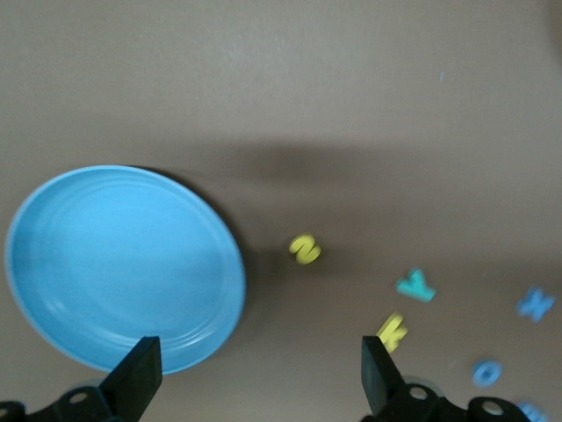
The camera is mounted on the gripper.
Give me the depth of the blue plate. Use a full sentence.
From where the picture was taken, the blue plate is about 0.297 m away.

